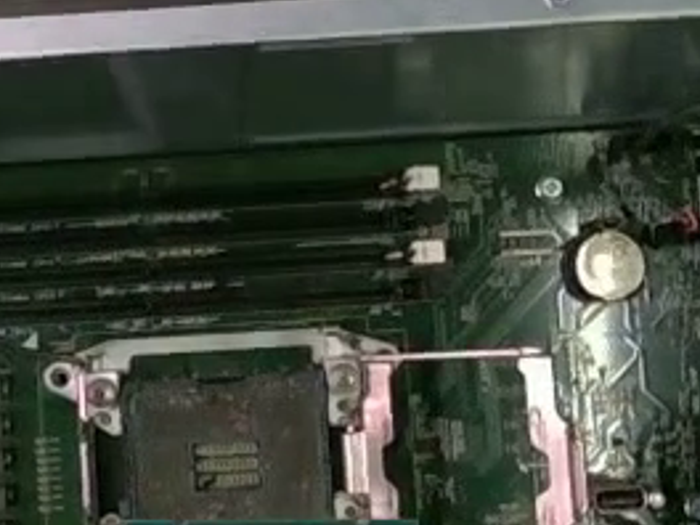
1. What's the distance from my viewpoint to the thin locking lever @ (x=460, y=353), in centimeters? Just the number.
31.2
2. So how far is the thin locking lever @ (x=460, y=353) from the cpu cover @ (x=457, y=462), in centimeters? Just the number.
3.1
3. Camera distance of the cpu cover @ (x=457, y=462), in centimeters? Just the number.
31.1
